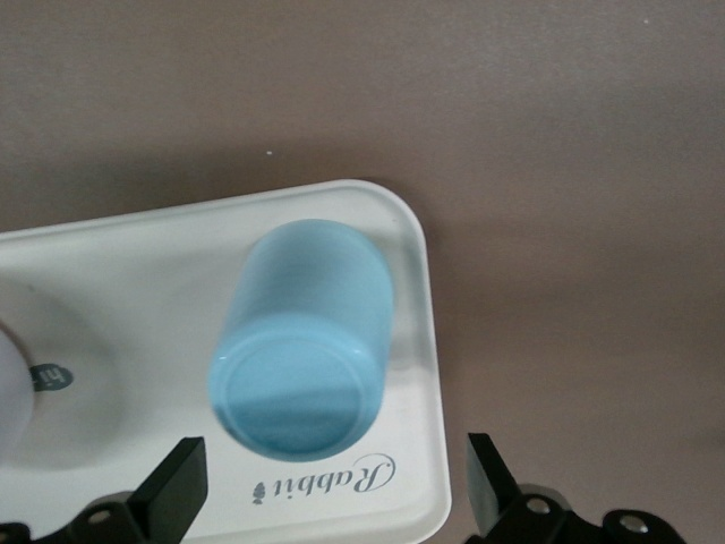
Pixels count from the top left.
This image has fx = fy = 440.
Is the light blue cup at pixel 304,341 more in the foreground than the beige tray at pixel 137,261? Yes or no?
Yes
The light blue cup at pixel 304,341 and the beige tray at pixel 137,261: distance?
12.2 centimeters
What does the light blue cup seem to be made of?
Smooth plastic or ceramic
Estimate how far from the lens point 359,279 is.
17.0 centimeters
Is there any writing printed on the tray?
Yes, there is writing printed on the tray.
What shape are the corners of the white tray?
The corners of the tray are rounded.
